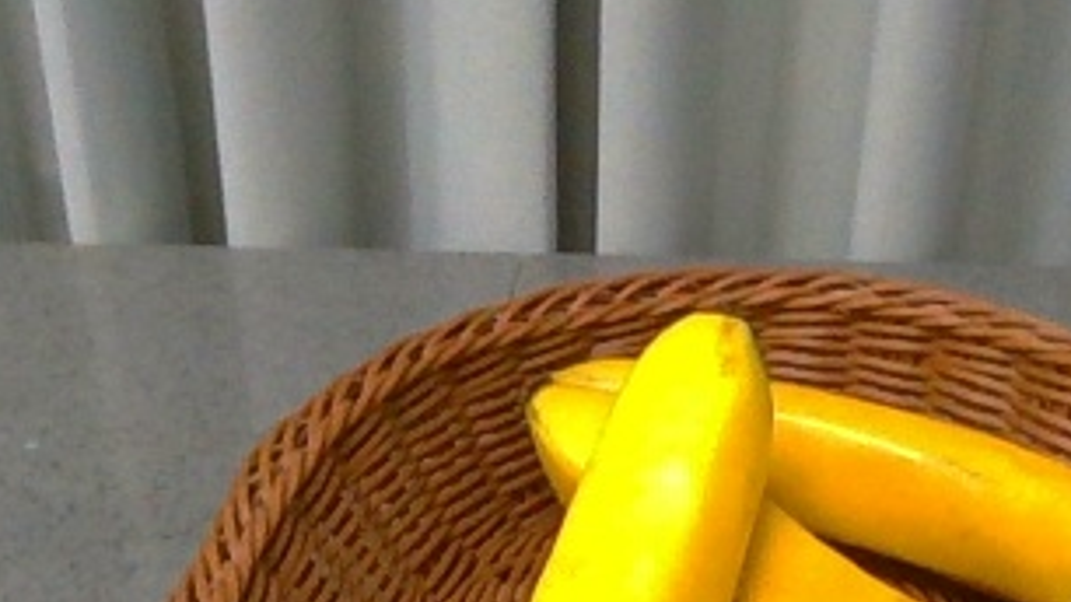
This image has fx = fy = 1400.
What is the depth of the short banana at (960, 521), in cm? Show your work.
True size ≈ 3.8 cm
Edge pixels: (944, 570), (991, 435)
Size in the image = √((991 − 944)² + (570 − 435)²) = 143 px
Depth = focal length × true size / size in the image = 1400 × 3.8 / 143 = 37.2 cm
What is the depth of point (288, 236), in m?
0.664
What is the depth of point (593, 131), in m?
0.647
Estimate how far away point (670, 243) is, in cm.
66.4
